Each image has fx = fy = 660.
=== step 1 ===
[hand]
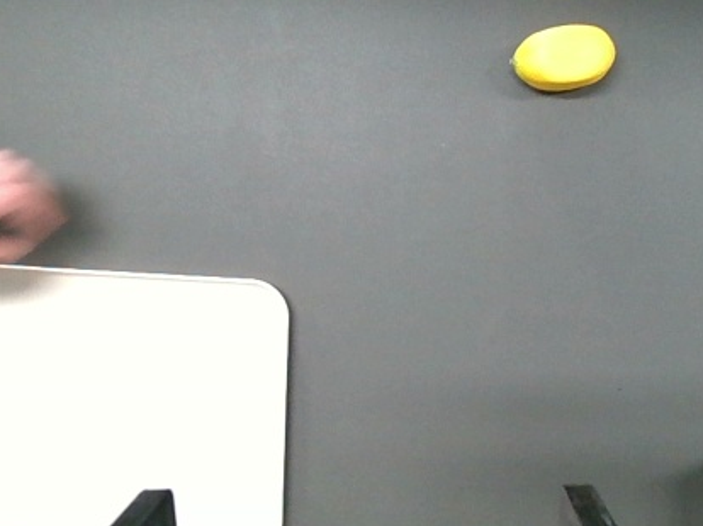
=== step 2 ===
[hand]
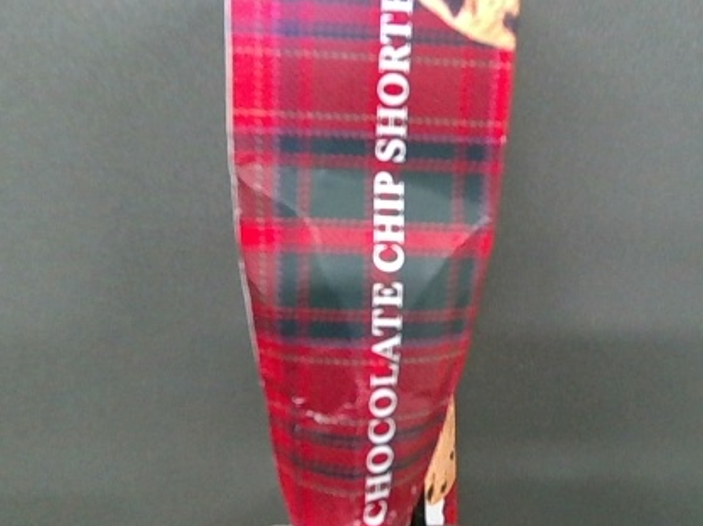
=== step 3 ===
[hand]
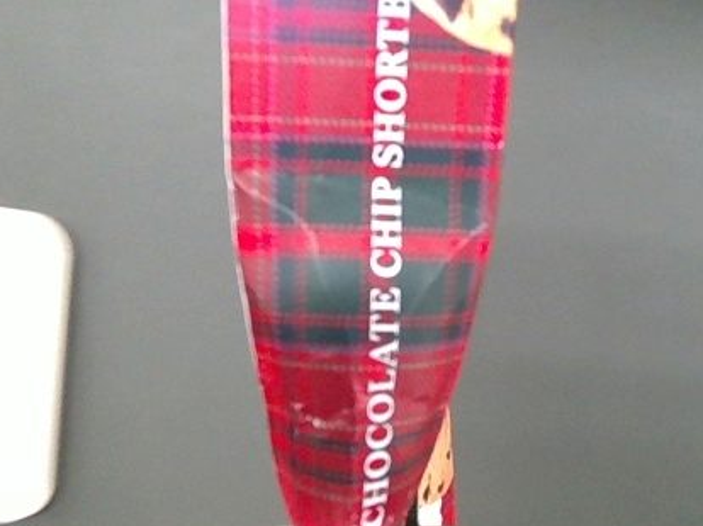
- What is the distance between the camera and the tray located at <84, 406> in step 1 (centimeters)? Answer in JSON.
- {"estimate_cm": 63.1}
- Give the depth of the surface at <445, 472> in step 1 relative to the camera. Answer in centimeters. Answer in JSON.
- {"estimate_cm": 59.1}
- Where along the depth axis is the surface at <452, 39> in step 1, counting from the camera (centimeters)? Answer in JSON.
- {"estimate_cm": 56.3}
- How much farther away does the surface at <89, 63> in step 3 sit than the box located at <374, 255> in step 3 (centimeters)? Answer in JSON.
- {"estimate_cm": 40.8}
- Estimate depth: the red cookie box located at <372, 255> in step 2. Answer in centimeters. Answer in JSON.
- {"estimate_cm": 8.5}
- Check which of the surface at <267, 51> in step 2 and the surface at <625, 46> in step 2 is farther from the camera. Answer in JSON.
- {"estimate": "surface at <625, 46> in step 2"}
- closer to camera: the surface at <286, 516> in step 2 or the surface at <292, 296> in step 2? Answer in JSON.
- {"estimate": "surface at <292, 296> in step 2"}
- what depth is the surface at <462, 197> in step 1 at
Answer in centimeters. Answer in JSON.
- {"estimate_cm": 57.0}
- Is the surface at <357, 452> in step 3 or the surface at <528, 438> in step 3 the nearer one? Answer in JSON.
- {"estimate": "surface at <357, 452> in step 3"}
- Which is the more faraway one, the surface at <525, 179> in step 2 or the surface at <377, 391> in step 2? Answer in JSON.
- {"estimate": "surface at <525, 179> in step 2"}
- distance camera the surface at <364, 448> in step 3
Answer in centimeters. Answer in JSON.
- {"estimate_cm": 10.2}
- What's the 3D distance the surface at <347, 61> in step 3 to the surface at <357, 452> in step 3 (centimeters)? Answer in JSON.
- {"estimate_cm": 5.8}
